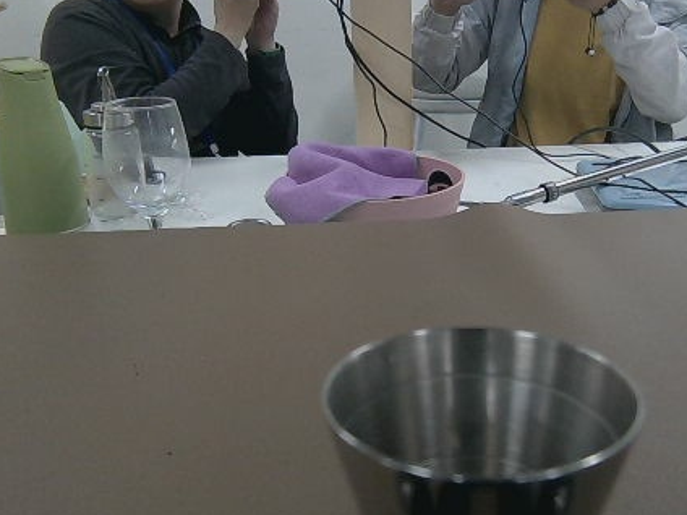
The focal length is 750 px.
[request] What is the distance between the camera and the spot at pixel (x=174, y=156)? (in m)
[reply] 0.714 m.
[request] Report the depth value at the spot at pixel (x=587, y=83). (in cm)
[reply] 133.5 cm.
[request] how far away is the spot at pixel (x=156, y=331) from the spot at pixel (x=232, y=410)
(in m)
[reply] 0.110 m.
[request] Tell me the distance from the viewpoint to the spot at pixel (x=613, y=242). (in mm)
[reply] 579 mm.
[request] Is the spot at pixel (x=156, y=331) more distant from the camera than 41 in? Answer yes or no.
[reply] No.
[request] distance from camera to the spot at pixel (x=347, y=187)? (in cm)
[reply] 74.5 cm.
